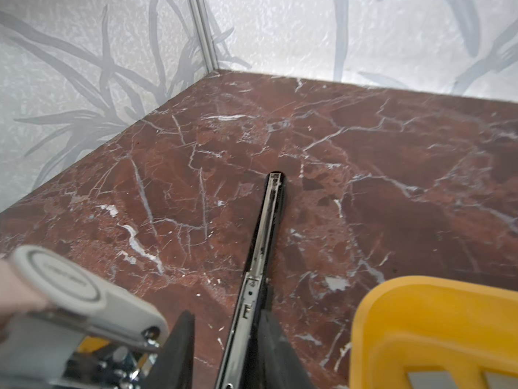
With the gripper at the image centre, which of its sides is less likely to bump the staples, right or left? left
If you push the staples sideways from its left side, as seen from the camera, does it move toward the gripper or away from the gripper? away from the gripper
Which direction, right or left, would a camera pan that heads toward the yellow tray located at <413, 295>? right
